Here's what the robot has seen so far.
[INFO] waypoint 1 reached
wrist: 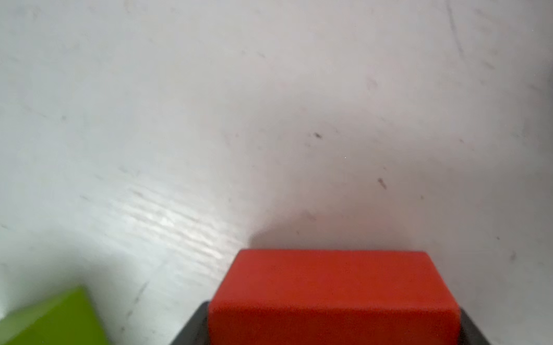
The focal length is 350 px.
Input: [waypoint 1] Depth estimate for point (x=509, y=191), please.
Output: 10.7 centimetres.
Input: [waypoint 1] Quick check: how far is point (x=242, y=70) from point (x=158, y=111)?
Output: 2.9 centimetres.
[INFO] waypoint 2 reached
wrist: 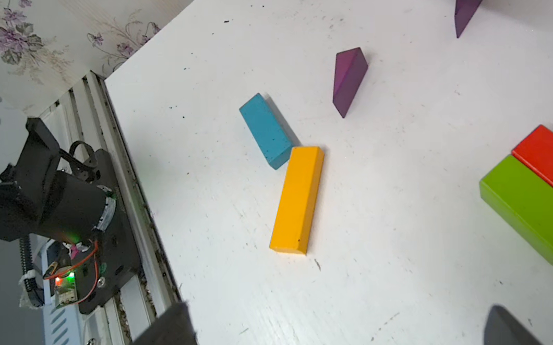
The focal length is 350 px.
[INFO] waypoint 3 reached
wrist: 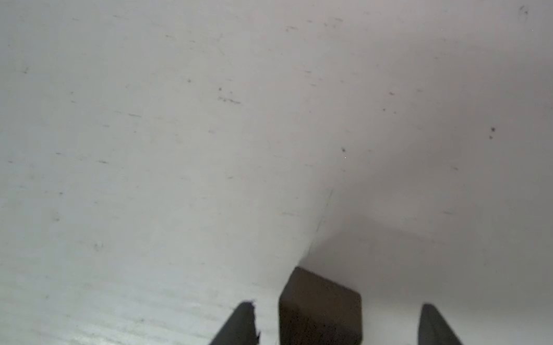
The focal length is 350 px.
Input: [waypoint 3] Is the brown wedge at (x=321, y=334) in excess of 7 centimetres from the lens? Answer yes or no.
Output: Yes.
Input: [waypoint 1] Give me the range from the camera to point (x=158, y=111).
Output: 11.4 centimetres.
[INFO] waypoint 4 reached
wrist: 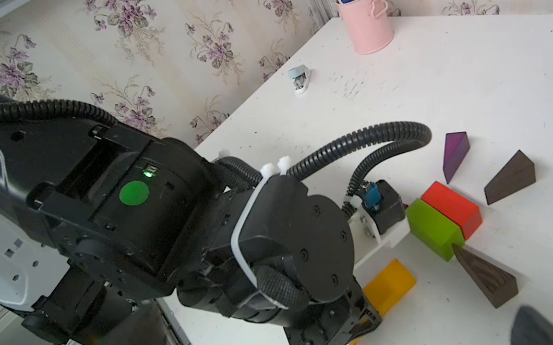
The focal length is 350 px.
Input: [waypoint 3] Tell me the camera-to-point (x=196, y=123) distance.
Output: 13.7 centimetres.
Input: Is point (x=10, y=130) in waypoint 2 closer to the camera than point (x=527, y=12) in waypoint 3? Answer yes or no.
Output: No.
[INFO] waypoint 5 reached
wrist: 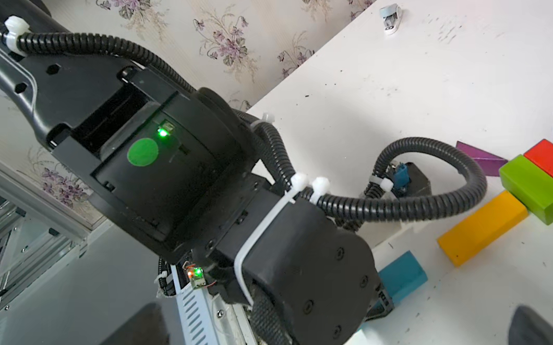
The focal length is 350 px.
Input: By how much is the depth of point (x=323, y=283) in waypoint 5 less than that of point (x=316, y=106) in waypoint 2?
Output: 20.3 centimetres.
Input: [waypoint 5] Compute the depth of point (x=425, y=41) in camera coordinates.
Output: 58.9 centimetres.
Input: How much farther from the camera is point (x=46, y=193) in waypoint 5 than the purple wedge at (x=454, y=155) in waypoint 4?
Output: 36.1 centimetres.
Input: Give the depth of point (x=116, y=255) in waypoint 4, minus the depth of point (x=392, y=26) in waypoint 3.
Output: 9.5 centimetres.
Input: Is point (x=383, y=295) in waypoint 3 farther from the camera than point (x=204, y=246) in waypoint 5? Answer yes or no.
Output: No.
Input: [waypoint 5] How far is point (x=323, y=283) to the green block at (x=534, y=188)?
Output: 27.7 centimetres.
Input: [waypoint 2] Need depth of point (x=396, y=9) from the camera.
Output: 36.6 centimetres.
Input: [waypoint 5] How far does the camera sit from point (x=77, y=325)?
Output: 64.4 centimetres.
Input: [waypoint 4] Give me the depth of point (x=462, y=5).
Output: 66.0 centimetres.
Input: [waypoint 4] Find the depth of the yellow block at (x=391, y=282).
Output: 38.3 centimetres.
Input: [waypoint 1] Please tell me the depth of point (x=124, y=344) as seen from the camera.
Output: 13.4 centimetres.
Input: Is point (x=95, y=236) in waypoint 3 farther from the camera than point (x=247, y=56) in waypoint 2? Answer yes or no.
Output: No.
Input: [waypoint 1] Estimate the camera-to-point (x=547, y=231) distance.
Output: 10.8 centimetres.
